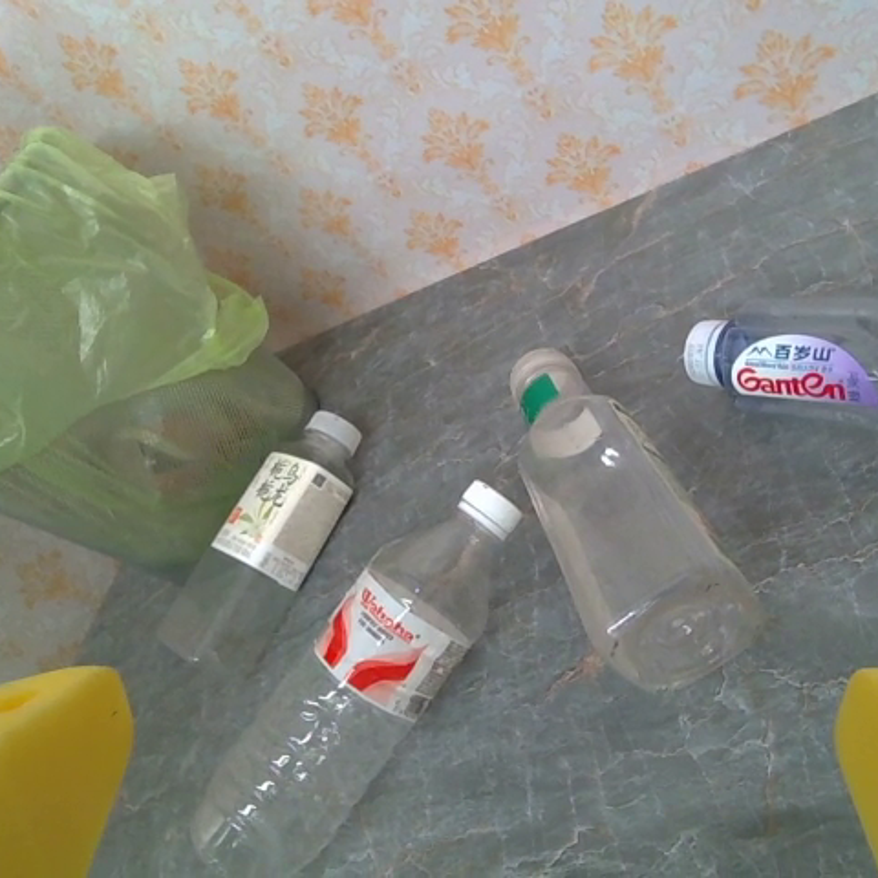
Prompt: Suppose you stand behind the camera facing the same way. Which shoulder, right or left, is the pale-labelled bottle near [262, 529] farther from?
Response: right

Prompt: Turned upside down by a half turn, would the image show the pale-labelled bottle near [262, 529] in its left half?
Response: no

